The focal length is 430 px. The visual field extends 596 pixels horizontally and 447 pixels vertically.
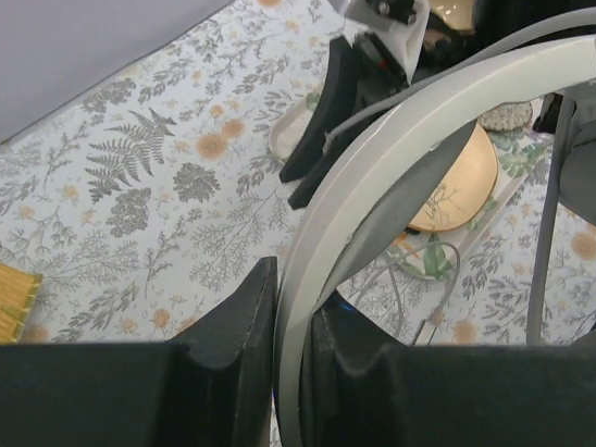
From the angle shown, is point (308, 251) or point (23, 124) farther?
point (23, 124)

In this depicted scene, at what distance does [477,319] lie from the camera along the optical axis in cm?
53.6

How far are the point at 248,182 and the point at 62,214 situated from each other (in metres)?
0.241

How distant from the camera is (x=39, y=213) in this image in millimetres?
537

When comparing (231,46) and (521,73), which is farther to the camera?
(231,46)

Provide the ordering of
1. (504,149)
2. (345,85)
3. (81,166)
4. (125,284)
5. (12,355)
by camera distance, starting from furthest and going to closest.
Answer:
(504,149) > (81,166) > (125,284) > (345,85) > (12,355)

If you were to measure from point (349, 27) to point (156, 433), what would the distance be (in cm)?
73.7

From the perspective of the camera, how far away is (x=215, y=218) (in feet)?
1.818

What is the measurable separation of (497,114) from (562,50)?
0.605m

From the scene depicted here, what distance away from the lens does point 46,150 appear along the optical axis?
22.36 inches

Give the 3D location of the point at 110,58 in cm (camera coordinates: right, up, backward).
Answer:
(-27.3, 24.0, -61.0)

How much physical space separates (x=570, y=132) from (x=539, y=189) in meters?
0.540

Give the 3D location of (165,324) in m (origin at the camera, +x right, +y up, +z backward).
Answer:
(-0.156, -0.119, -0.503)

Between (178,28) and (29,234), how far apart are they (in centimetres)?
37.4

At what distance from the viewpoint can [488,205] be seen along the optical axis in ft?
1.924

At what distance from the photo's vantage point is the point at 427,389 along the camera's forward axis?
0.032 meters

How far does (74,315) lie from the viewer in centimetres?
49.8

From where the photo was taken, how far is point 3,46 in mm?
492

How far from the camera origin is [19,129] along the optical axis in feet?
1.874

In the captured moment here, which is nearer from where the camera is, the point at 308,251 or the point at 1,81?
the point at 308,251

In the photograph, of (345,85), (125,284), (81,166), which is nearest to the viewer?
(345,85)

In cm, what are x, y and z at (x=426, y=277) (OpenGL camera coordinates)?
(16.4, -6.9, -54.3)

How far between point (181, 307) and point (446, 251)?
0.343 m
